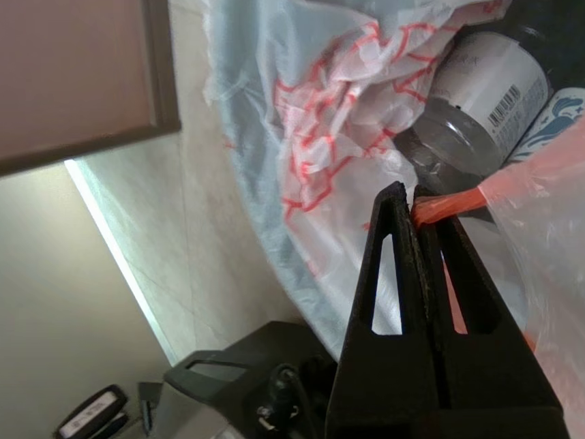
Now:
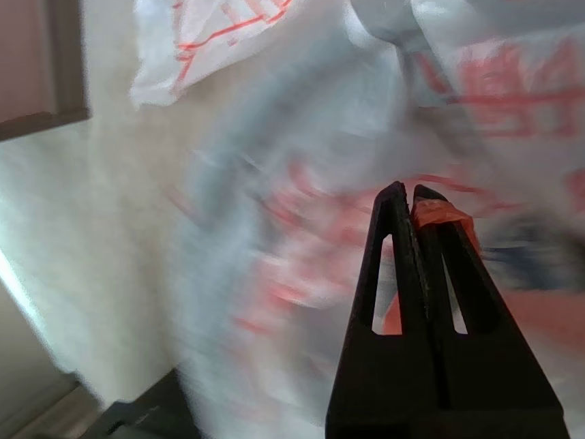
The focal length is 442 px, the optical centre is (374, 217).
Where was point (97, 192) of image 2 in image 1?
[190, 194]
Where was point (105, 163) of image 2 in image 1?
[194, 167]
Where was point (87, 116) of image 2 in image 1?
[179, 128]
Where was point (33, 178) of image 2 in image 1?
[147, 192]
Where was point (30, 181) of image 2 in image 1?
[145, 195]
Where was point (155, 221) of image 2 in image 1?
[233, 211]
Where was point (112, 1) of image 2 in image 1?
[190, 27]
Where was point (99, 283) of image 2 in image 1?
[197, 279]
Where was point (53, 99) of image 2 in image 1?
[154, 114]
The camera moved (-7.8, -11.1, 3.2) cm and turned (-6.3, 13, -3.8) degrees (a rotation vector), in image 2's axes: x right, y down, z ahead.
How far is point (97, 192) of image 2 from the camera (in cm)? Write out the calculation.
Match in image 1: (190, 194)
Lens distortion: small
With the camera's turn undone = (190, 194) rotated by (6.3, -13, 3.8) degrees = (58, 120)
Shift in y = 120 - 192 = -72 px
Pixels from centre = 120 - 217 = -97 px
Depth = (focal length × move down - pixels from centre × move ahead) / shift = (442 × (-11.1) - (-97) × 3.2) / (-72) = (-4906.2 - (-310.4)) / (-72) = -4595.8 / (-72) = 63.8 cm
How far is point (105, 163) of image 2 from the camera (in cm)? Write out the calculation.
Match in image 1: (194, 167)
Lens distortion: small
With the camera's turn undone = (194, 167) rotated by (6.3, -13, 3.8) degrees = (63, 89)
Shift in y = 89 - 163 = -74 px
Pixels from centre = 89 - 217 = -128 px
Depth = (focal length × move down - pixels from centre × move ahead) / shift = (442 × (-11.1) - (-128) × 3.2) / (-74) = (-4906.2 - (-409.6)) / (-74) = -4496.6 / (-74) = 60.8 cm
